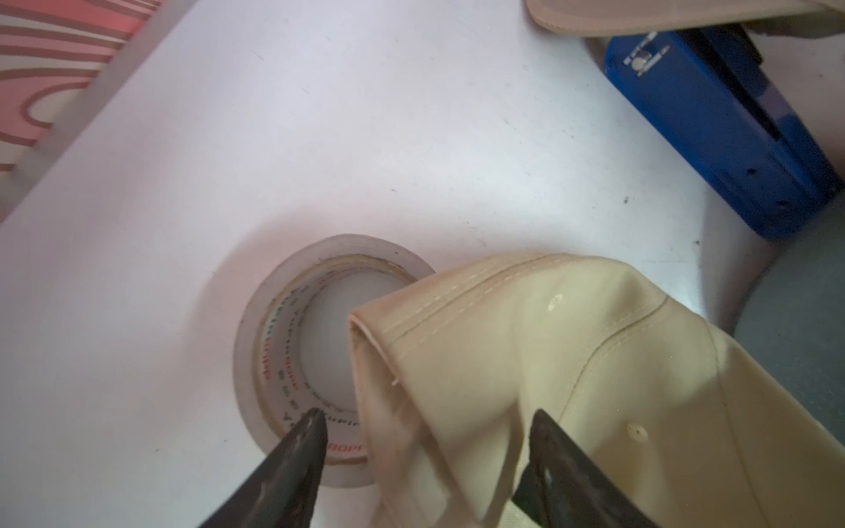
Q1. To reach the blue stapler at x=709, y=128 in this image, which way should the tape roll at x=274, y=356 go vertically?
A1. Up

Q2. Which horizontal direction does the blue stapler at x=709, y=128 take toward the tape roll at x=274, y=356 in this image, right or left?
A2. Left

